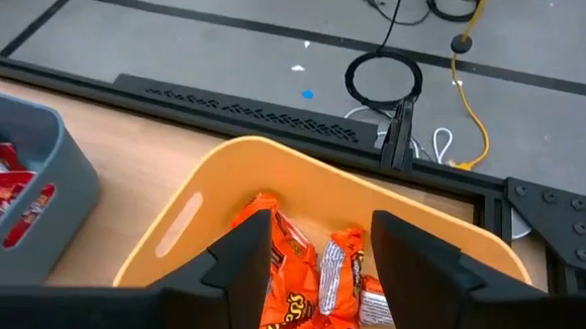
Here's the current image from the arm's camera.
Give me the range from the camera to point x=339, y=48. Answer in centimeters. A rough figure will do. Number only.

160

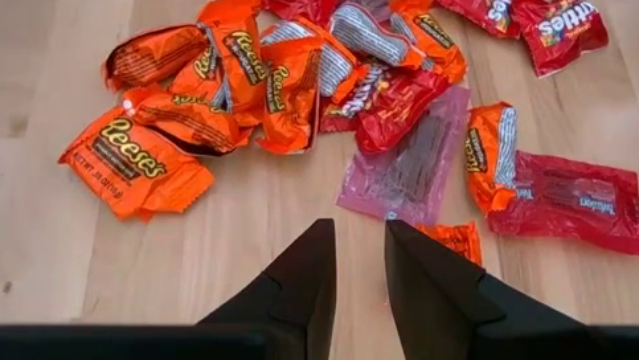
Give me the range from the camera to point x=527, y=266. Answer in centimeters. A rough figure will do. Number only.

26

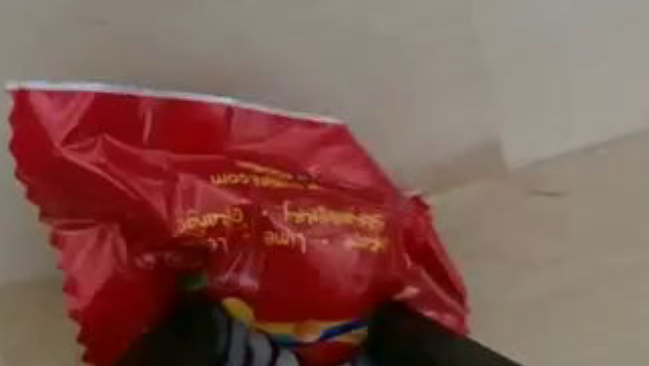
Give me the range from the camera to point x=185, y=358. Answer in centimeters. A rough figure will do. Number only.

8

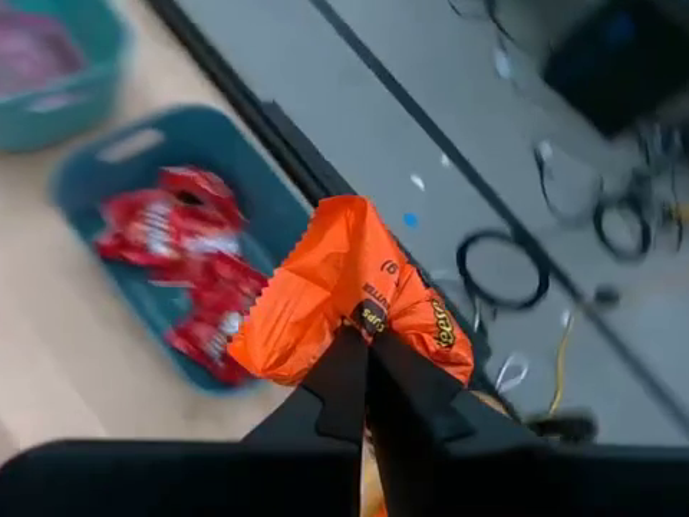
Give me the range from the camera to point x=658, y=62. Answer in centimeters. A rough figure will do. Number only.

190

